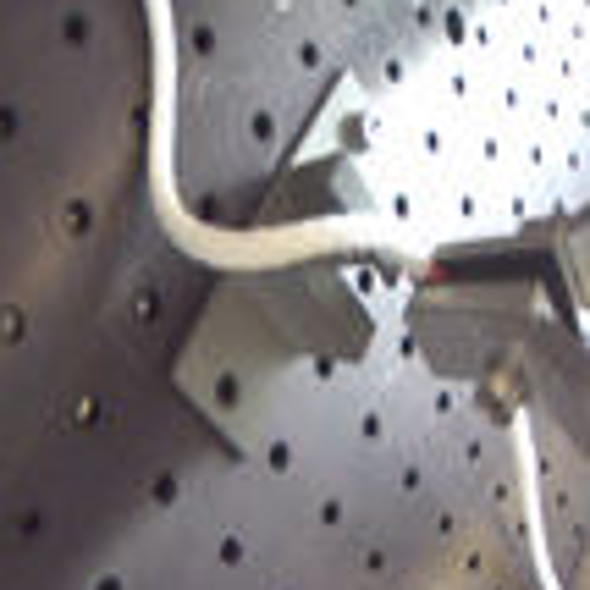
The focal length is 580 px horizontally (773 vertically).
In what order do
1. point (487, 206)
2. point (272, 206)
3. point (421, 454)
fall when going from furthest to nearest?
point (487, 206) > point (421, 454) > point (272, 206)

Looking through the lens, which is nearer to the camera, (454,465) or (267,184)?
(267,184)

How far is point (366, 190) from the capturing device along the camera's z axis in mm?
141

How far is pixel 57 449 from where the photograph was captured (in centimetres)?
12.5

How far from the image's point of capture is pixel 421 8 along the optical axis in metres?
0.197

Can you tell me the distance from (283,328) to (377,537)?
2.63 inches

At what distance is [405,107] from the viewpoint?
188 millimetres

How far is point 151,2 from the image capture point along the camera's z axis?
13.4 cm

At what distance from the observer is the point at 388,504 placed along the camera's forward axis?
18.4 cm

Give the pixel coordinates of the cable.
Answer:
[228, 234]

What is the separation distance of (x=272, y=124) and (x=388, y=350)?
0.215 ft

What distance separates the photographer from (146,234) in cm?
13.8

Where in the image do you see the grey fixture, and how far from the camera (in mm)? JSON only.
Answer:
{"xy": [239, 339], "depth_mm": 150}

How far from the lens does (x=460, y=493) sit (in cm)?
20.5

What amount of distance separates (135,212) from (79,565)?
0.216ft

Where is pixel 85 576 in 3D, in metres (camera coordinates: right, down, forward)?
(-0.051, 0.051, 0.128)

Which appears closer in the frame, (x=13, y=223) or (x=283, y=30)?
(x=13, y=223)

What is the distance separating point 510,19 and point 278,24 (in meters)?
0.121

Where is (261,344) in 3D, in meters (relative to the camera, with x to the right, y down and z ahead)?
(-0.009, 0.010, 0.153)
